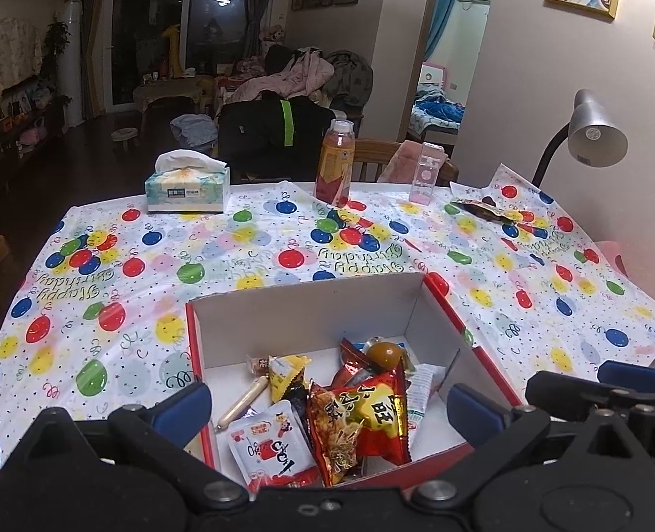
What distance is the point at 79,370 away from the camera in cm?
36.9

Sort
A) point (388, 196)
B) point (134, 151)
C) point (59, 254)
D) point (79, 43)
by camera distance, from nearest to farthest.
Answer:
point (59, 254) < point (388, 196) < point (134, 151) < point (79, 43)

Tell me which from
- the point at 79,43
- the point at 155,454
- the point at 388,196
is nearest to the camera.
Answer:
the point at 155,454

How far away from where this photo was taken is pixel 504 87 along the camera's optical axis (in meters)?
1.114

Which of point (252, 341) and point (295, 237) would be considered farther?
point (295, 237)

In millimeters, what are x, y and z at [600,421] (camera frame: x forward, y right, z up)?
(69, 72, -39)

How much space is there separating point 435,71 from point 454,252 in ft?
17.603

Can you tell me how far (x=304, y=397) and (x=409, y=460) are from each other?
12.2 cm

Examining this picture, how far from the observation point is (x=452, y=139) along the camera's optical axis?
352.1cm

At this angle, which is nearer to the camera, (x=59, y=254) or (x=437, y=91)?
(x=59, y=254)

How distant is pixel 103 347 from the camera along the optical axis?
1.327 feet

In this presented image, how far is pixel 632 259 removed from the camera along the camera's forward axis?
2.438 feet

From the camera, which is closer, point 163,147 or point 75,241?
point 75,241

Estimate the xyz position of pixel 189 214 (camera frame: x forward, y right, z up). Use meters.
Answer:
(0.686, -0.273, 0.105)

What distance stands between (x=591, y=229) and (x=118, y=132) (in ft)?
11.890

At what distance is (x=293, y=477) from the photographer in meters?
0.288

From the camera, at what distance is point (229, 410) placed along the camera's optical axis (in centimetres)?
36.2

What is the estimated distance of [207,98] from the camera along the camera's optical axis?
3.390 m

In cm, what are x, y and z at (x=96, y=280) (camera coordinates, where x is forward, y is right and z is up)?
(49.8, -36.8, -1.6)

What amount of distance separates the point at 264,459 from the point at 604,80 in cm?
120.3

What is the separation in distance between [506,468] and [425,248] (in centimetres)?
64.5

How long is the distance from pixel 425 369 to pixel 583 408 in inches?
10.68

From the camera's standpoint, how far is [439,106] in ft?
12.158
